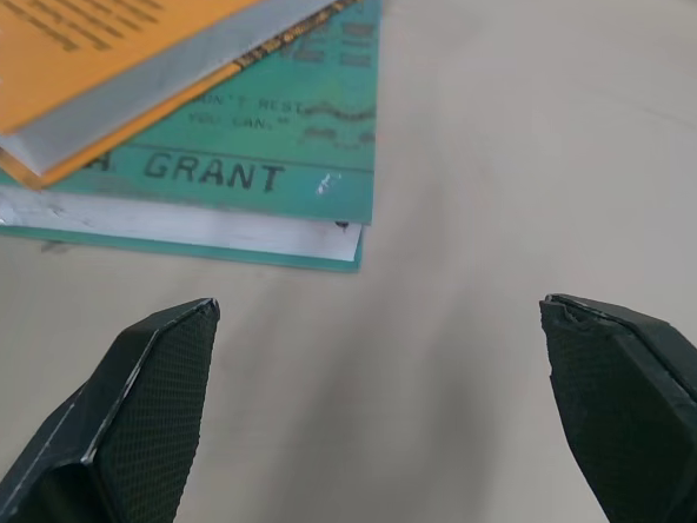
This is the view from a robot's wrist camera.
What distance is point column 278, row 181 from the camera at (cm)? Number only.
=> 17.4
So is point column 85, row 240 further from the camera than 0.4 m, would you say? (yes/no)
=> no
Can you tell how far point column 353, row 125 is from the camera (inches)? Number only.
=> 7.7
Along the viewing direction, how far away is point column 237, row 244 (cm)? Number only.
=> 18.1
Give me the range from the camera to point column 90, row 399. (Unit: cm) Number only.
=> 6.1
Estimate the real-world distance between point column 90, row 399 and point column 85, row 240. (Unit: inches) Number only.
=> 5.5
